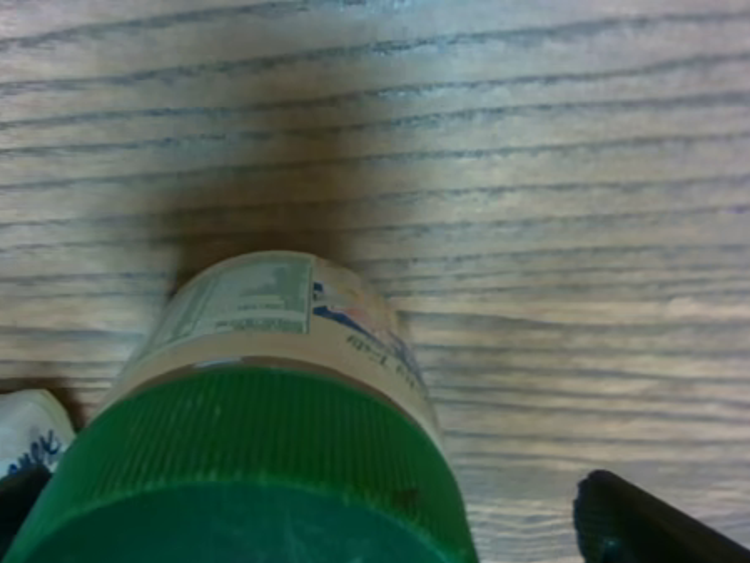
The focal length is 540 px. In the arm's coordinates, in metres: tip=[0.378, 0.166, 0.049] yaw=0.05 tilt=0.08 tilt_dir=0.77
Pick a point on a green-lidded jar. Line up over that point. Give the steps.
Green-lidded jar: at (254, 485)
Going straight down, the gripper lands at: (320, 353)
Offset right in the image ≈ -0.011 m
Offset up in the image ≈ 0.024 m (measured parallel to the ground, though from here the point appears below the landing spot)
Image right, in the arm's axes = (cos(yaw), sin(yaw)) = (cos(0.05), sin(0.05)) = (0.999, 0.050)
Image up, in the arm's axes = (-sin(yaw), cos(yaw)) = (-0.050, 0.999)
Move = offset right × image right + offset up × image up = -0.011 × (0.999, 0.050) + 0.024 × (-0.050, 0.999) = (-0.012, 0.023) m
Target = tip + move = (0.378, 0.166) + (-0.012, 0.023) = (0.366, 0.189) m
Distance to move = √((-0.012)² + 0.023²) = 0.026 m
Lined up already (within 0.02 m)? 0.026 ≥ 0.02, so no
